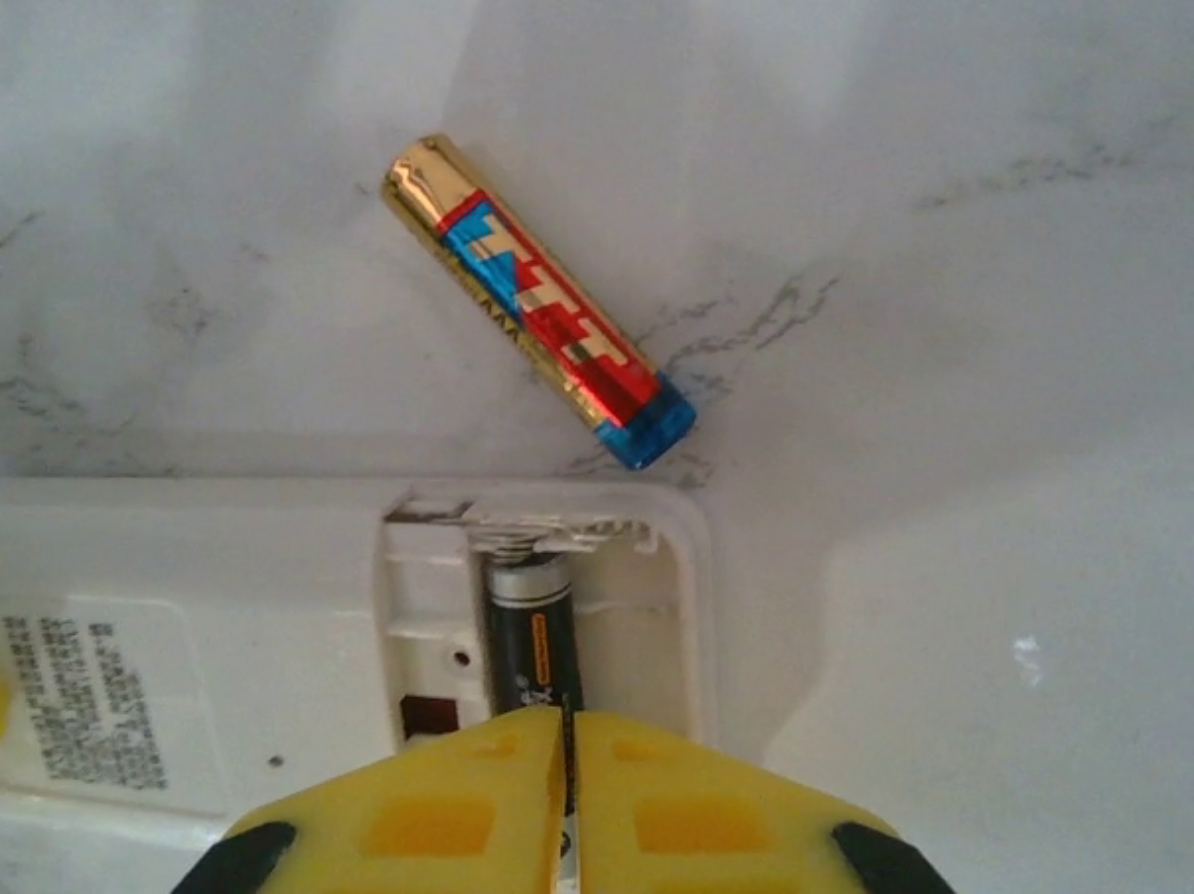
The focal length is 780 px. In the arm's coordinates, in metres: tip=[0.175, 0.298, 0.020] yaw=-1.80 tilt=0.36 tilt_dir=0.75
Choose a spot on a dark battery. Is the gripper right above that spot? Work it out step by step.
Dark battery: at (527, 638)
Spot straight below the gripper: (590, 702)
Gap right in the image ~ -0.004 m
Gap up in the image ~ 0.016 m
Image right, in the arm's axes = (cos(yaw), sin(yaw)) = (cos(-1.80), sin(-1.80)) = (-0.227, -0.974)
Image up, in the arm's axes = (-sin(yaw), cos(yaw)) = (0.974, -0.227)
Move = gap right * image right + gap up * image up = -0.004 * (-0.227, -0.974) + 0.016 * (0.974, -0.227) = (0.016, 0.000) m
Goal = tip + move = (0.175, 0.298) + (0.016, 0.000) = (0.191, 0.298) m
Distance to move = sqrt(0.016**2 + 0.000**2) = 0.016 m
Lined up (within 0.02 m)? 0.016 < 0.02, so yes
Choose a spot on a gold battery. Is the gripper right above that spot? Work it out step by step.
Gold battery: at (539, 302)
Spot straight below the gripper: (590, 702)
Gap right in the image ~ -0.002 m
Gap up in the image ~ 0.053 m
Image right, in the arm's axes = (cos(yaw), sin(yaw)) = (cos(-1.80), sin(-1.80)) = (-0.227, -0.974)
Image up, in the arm's axes = (-sin(yaw), cos(yaw)) = (0.974, -0.227)
Move = gap right * image right + gap up * image up = -0.002 * (-0.227, -0.974) + 0.053 * (0.974, -0.227) = (0.052, -0.010) m
Goal = tip + move = (0.175, 0.298) + (0.052, -0.010) = (0.227, 0.288) m
Distance to move = sqrt(0.052**2 + (-0.010)**2) = 0.053 m
Lined up (within 0.02 m)? 0.053 >= 0.02, so no
